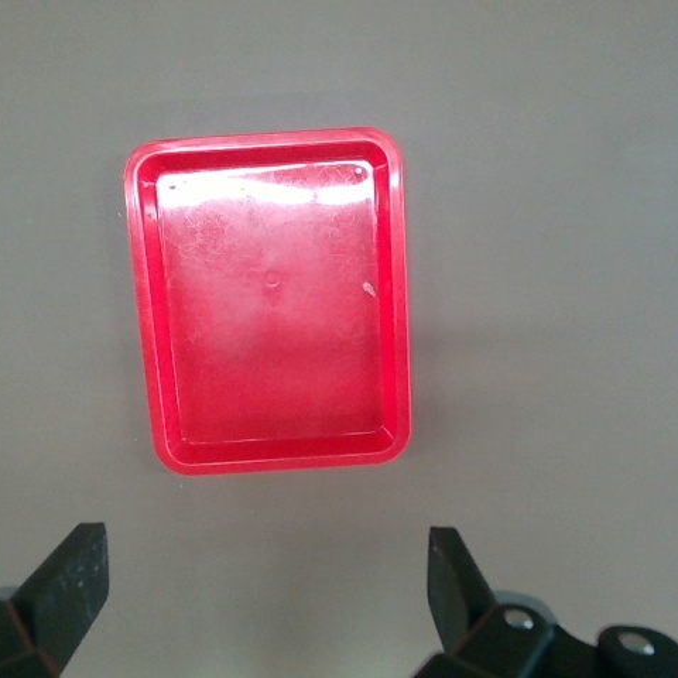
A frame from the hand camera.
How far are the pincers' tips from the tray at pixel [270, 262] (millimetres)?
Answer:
approx. 417 mm
